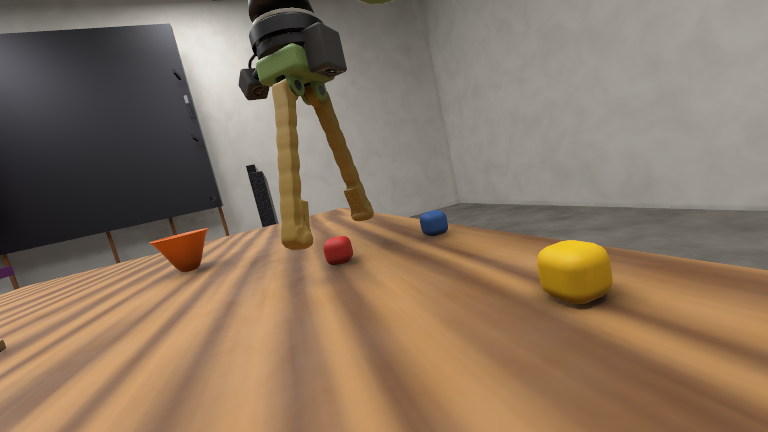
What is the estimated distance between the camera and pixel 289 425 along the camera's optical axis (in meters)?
0.110

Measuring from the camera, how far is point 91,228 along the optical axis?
12.871 ft

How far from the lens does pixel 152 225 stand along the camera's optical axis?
450.6cm

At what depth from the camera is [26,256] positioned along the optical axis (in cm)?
409.0

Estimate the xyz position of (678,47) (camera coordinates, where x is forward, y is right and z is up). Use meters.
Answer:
(2.483, 2.294, 1.313)

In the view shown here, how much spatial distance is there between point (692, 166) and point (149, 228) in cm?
614.6

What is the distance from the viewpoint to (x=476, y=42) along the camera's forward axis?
14.955 ft

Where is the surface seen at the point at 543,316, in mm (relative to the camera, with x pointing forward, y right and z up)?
(142, 71, -45)

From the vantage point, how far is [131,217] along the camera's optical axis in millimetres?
4047

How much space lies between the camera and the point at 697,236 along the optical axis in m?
2.088

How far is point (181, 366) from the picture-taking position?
0.173 meters

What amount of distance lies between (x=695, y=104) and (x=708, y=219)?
0.901m

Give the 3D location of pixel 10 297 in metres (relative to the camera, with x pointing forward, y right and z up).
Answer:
(0.646, -0.758, -0.165)

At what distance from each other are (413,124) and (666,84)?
3586 millimetres

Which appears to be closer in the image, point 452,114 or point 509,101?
point 509,101

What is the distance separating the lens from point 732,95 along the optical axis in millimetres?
2270

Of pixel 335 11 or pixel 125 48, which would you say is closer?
pixel 125 48

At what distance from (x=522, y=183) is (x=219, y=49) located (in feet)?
15.599

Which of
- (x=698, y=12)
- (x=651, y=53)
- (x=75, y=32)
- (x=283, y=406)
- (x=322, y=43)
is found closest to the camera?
(x=283, y=406)

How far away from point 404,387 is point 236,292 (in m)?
0.233

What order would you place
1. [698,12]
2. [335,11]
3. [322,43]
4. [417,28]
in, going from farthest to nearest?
[417,28] > [335,11] > [698,12] > [322,43]

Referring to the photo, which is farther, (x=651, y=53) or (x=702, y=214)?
(x=651, y=53)

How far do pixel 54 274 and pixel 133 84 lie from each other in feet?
8.868
